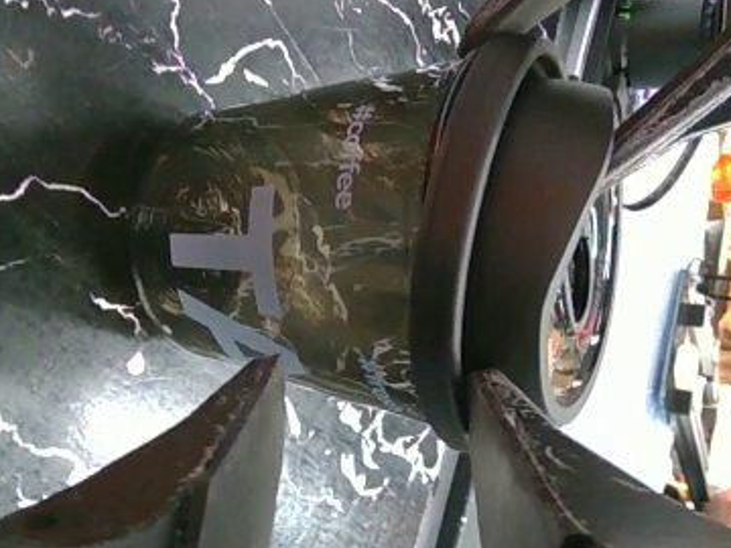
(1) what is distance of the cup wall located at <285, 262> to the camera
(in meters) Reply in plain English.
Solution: Close to 0.161 m.
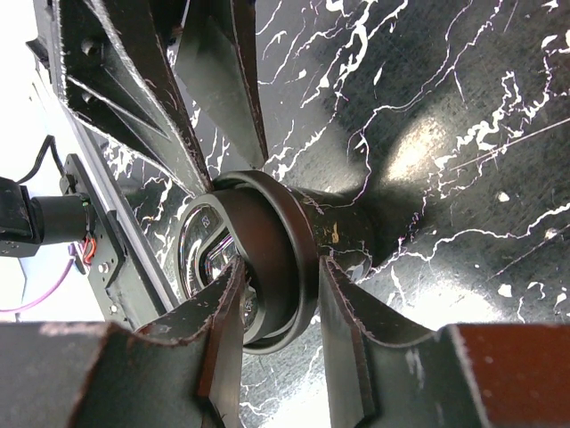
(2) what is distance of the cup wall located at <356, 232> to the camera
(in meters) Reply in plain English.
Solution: Close to 0.200 m.
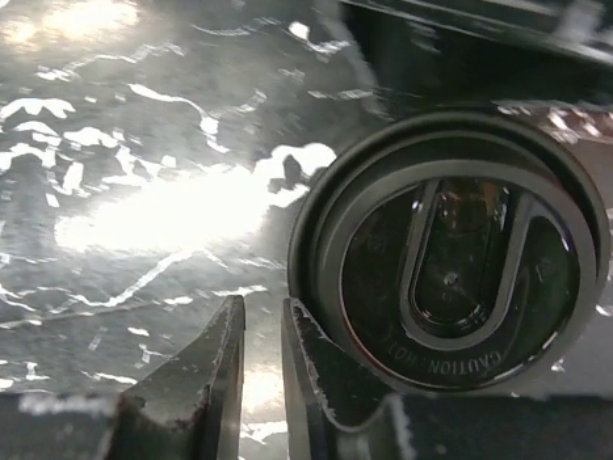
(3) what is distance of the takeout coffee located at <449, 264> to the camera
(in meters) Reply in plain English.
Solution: Close to 0.173 m.
